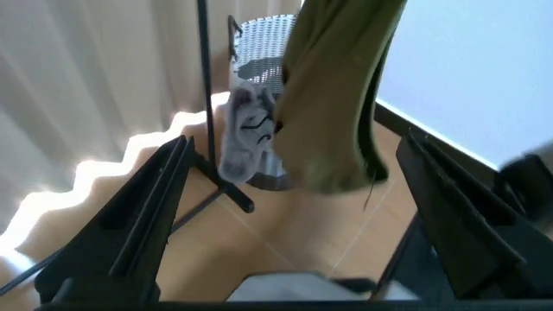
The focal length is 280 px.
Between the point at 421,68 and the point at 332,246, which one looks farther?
the point at 421,68

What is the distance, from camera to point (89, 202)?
91.5 centimetres

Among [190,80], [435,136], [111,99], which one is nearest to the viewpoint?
[111,99]

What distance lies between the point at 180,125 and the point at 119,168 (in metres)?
0.261

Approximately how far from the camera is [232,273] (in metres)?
0.836

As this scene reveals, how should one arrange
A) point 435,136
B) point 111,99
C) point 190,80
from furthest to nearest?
point 435,136
point 190,80
point 111,99

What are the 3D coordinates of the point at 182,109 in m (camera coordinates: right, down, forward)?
(-0.335, -0.169, 1.043)

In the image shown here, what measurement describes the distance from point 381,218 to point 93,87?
1.007 meters

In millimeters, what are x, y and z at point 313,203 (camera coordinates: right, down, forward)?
(146, 177, 1022)

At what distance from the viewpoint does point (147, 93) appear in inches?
34.88

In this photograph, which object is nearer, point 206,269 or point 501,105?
point 206,269

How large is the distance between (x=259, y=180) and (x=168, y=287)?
1.409ft

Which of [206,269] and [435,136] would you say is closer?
[206,269]

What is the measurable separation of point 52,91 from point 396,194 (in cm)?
115.0

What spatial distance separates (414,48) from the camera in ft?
3.637

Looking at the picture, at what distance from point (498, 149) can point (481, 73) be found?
0.329 metres

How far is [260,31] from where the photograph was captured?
0.864 meters

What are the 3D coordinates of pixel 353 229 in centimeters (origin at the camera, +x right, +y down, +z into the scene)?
(28.2, 26.0, 97.6)

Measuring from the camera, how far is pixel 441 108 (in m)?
1.170

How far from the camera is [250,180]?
1.010 meters

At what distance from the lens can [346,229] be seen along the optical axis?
97.1 centimetres

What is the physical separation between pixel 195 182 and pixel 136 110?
0.313m

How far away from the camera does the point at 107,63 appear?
73.7 cm
